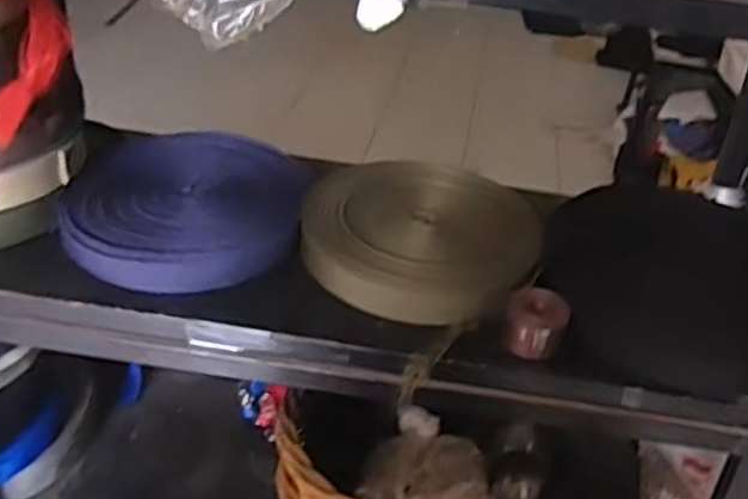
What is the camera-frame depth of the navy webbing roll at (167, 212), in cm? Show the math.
Edge pixels: (57, 209), (301, 209)
Physical size parallel to the image plane ≈ 17.7 cm
Apparent size = 301 - 57 = 244 px
Focal length ≈ 790 px
Distance = focal length * physical size / apparent size = 790 * 17.7 / 244 = 57.3 cm
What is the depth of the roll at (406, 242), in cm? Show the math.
Edge pixels: (300, 221), (538, 262)
Physical size parallel to the image plane ≈ 17.5 cm
Apparent size = sqrt((538 - 300)^2 + (262 - 221)^2) = 242 px
Distance = focal length * physical size / apparent size = 790 * 17.5 / 242 = 57.1 cm
